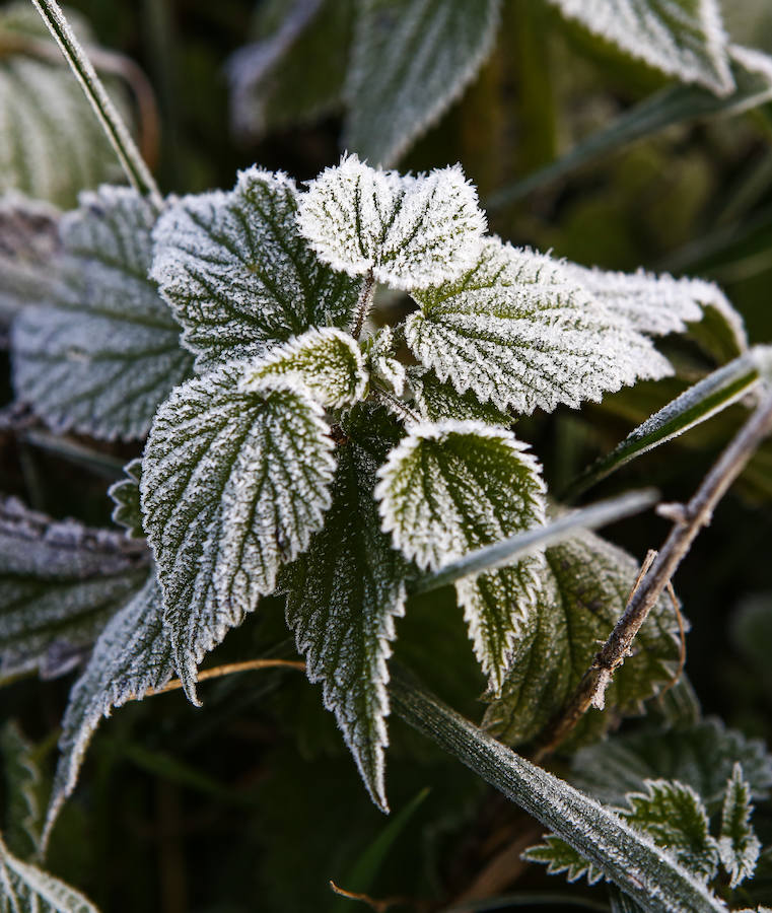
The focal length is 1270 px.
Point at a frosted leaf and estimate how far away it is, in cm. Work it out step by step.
Location: (351, 609)
Edge pixels: (345, 423), (384, 810)
Span in the image = sqrt((384 - 345)^2 + (810 - 423)^2) = 389 px
Actual span: about 5.8 cm
Depth = focal length * actual span / span in the image = 1270 * 5.8 / 389 = 18.9 cm
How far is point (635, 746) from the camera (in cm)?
24.4
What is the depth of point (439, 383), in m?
0.201
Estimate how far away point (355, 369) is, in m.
0.194
